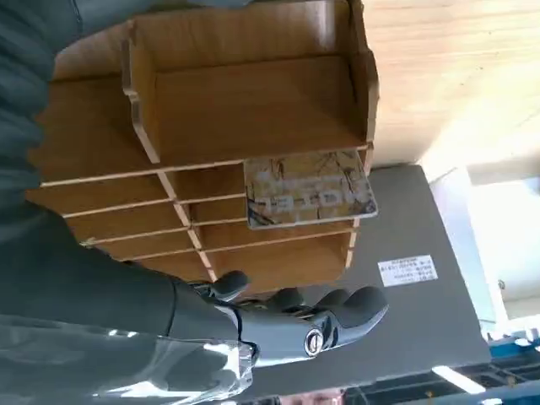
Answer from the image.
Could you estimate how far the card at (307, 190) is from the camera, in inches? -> 6.0 in.
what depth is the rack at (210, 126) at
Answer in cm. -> 16.5 cm.
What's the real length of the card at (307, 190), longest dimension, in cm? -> 5.2 cm.
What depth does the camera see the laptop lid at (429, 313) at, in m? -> 0.391 m.
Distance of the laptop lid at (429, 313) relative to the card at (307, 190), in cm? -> 30.4 cm.
